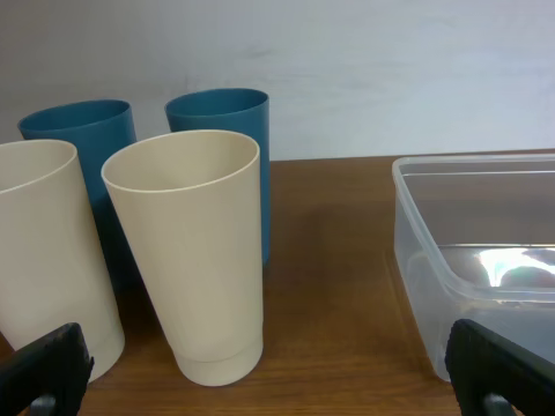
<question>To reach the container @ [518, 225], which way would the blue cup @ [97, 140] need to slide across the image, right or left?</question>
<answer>right</answer>
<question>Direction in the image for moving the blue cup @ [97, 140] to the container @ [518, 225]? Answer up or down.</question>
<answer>down</answer>
